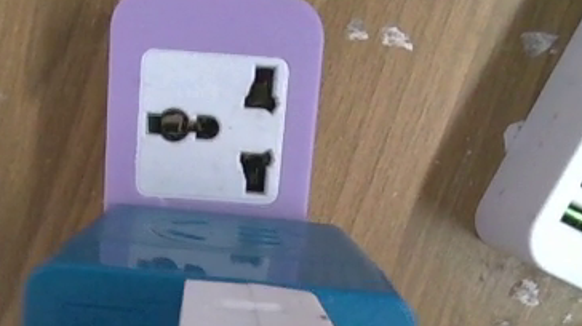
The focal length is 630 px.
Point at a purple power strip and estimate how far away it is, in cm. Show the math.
Position in the image: (157, 16)
Endpoints: (110, 94), (317, 107)
Size in pixels = √((317 − 110)² + (107 − 94)²) = 207 px
Actual size ≈ 4.8 cm
Distance = focal length × actual size ÷ size in pixels = 630 × 4.8 ÷ 207 = 14.6 cm
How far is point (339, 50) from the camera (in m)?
0.171
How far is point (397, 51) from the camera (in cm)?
17.1
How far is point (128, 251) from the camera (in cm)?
10.2
